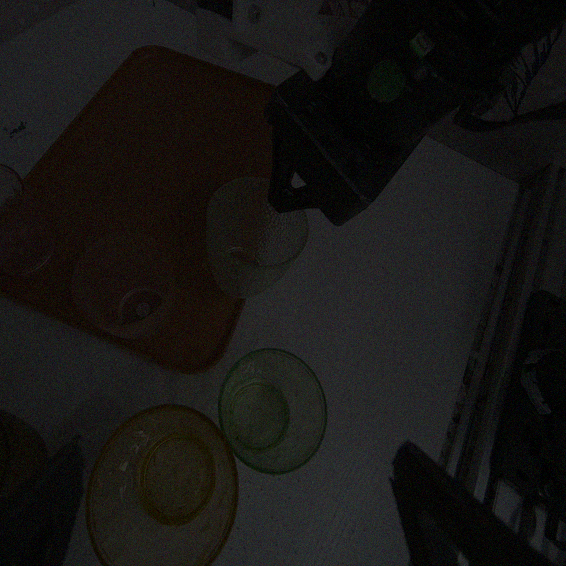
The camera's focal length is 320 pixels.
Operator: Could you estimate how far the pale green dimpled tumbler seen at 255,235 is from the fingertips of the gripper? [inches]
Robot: 8.1 inches.
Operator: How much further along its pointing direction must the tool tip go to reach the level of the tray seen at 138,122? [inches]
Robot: 15.2 inches.
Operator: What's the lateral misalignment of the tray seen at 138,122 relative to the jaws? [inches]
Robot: Left: 4.7 inches.
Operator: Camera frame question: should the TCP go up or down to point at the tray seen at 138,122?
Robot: Up.
